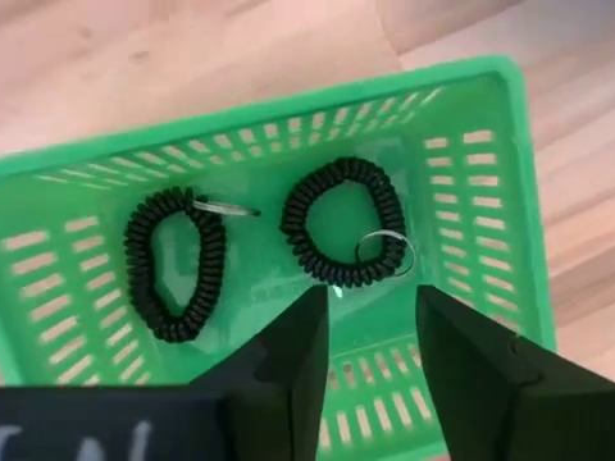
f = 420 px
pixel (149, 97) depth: 0.159 meters
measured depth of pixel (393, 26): 0.159 meters
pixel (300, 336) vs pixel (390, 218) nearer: pixel (300, 336)
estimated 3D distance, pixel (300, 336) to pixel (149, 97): 0.123 meters
